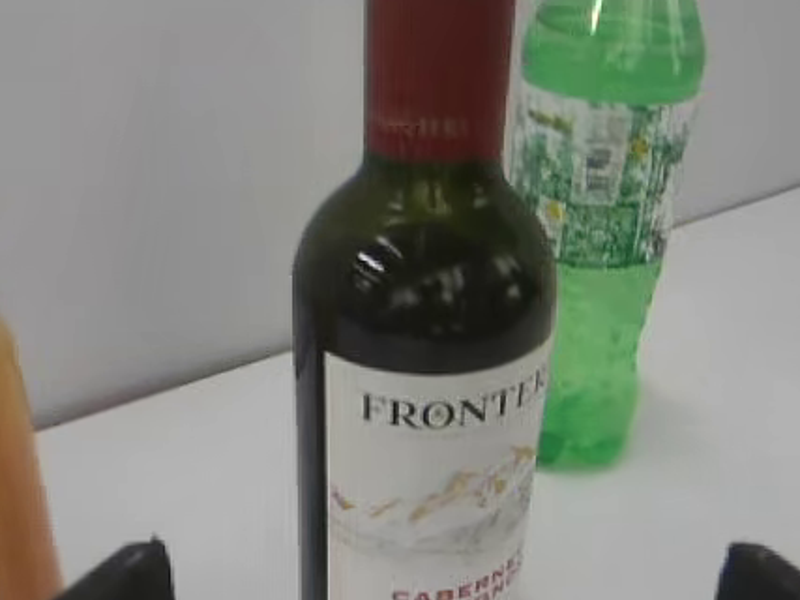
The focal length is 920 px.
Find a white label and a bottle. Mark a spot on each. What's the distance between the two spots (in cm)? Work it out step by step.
White label: at (429, 452), depth ≈ 19.4 cm
Bottle: at (426, 274), depth ≈ 18.0 cm
Difference in the image plane ≈ 3.6 cm
Depth difference = 19.4 − 18.0 = 1.4 cm
Distance = √(difference in the image plane² + depth difference²) = √(3.6² + 1.4²) = 3.9 cm
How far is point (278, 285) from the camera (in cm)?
41.6
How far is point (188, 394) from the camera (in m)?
0.393
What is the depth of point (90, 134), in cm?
34.0
